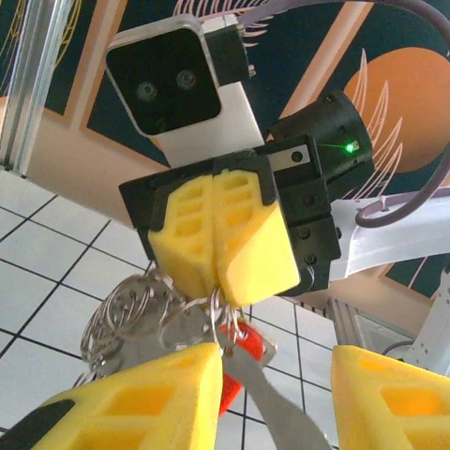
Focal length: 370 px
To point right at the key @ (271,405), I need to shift 0.1 in to the left and 0.9 in down.
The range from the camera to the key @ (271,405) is 4.3 in.
